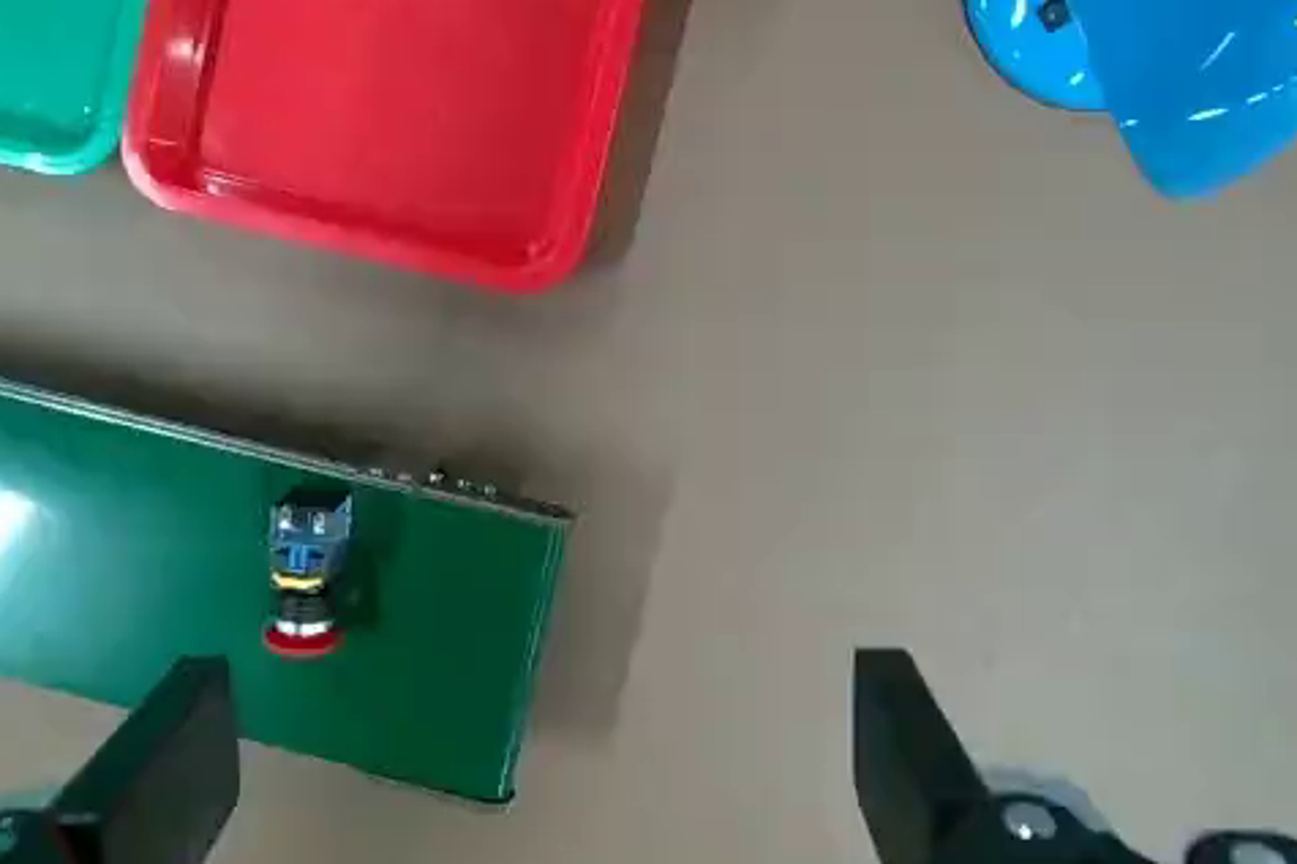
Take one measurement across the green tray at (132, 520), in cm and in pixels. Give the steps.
Physical size: about 15.4 cm
Edge pixels: (91, 696), (156, 420)
Size in the image = sqrt((156 - 91)^2 + (696 - 420)^2) = 284 px
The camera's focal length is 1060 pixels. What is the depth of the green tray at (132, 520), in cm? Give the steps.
Depth = focal length * physical size / size in the image = 1060 * 15.4 / 284 = 57.5 cm
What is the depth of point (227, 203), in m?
0.577
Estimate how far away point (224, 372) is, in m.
0.612
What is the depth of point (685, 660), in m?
0.607
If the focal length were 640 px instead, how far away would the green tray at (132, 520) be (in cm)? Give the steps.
Depth = focal length * physical size / size in the image = 640 * 15.4 / 284 = 34.7 cm
